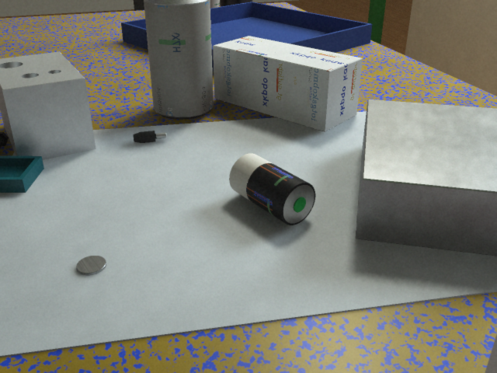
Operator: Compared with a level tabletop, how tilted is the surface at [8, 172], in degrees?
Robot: 0
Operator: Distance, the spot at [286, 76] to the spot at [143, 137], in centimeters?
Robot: 15.7
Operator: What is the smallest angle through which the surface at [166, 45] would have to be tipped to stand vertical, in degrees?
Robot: 0
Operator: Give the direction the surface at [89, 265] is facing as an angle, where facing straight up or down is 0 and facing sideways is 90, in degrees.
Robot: 0
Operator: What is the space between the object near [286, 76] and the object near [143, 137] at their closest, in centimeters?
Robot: 11.5
